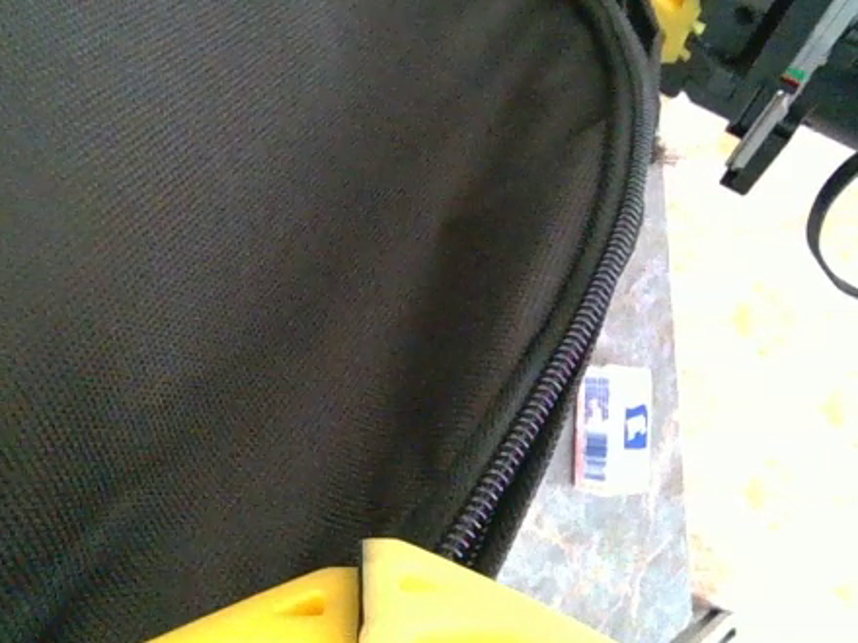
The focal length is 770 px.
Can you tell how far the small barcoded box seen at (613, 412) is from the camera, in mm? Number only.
455
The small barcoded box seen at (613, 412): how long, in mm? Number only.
75
